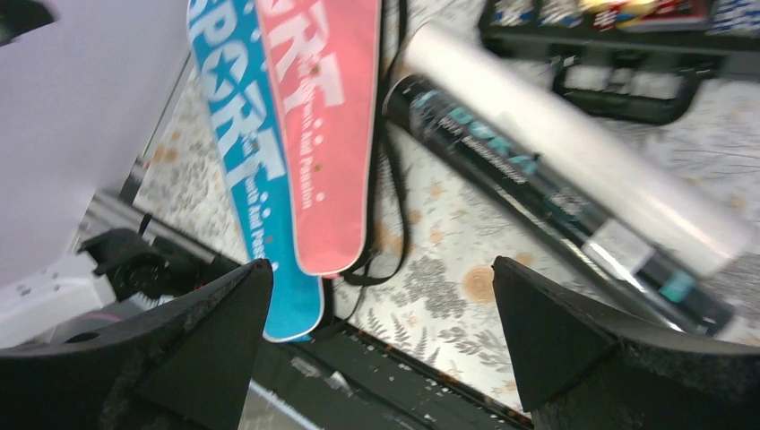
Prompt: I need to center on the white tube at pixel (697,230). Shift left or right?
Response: right

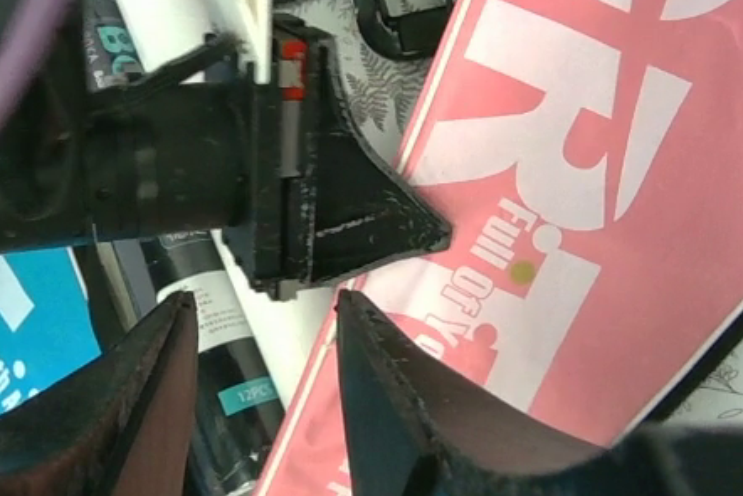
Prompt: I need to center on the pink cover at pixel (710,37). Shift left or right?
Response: right

